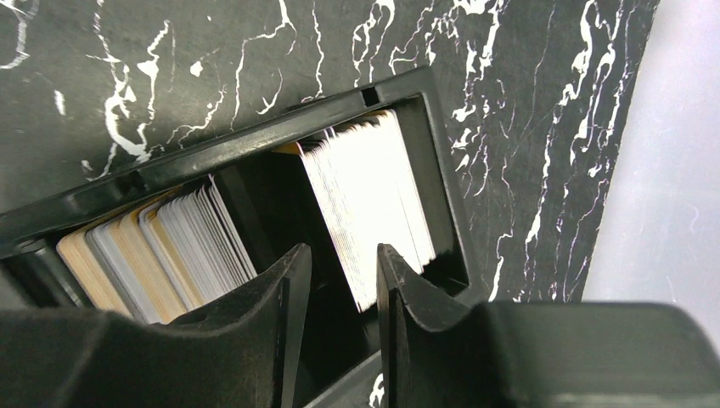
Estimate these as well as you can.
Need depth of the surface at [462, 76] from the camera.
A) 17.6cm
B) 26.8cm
B)

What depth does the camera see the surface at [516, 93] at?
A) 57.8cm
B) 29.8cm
B)

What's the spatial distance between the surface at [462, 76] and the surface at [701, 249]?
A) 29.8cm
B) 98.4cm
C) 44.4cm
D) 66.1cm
A)

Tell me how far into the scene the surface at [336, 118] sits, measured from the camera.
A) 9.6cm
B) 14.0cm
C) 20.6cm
B)

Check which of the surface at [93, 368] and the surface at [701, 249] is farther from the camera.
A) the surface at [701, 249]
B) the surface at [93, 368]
A)

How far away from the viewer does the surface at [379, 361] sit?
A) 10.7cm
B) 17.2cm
B)

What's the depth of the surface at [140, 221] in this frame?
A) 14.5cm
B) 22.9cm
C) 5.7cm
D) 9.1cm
A)

